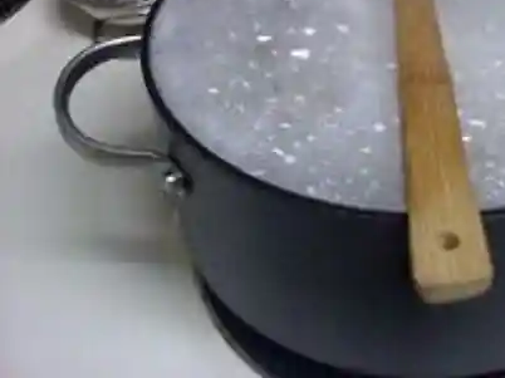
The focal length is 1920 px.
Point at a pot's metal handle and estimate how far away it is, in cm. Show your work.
Location: (67, 118)
Edges: (87, 48), (108, 163)
Size in pixels = √((108 − 87)² + (163 − 48)²) = 117 px
True size ≈ 5.4 cm
Depth = focal length × true size / size in pixels = 1920 × 5.4 / 117 = 88.6 cm
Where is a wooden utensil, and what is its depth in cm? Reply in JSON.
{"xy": [425, 82], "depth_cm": 84.8}
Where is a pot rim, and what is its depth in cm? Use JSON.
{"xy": [491, 211], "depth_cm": 79.3}
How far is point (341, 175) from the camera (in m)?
0.818
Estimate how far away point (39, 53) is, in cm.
110.5
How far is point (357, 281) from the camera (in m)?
0.814
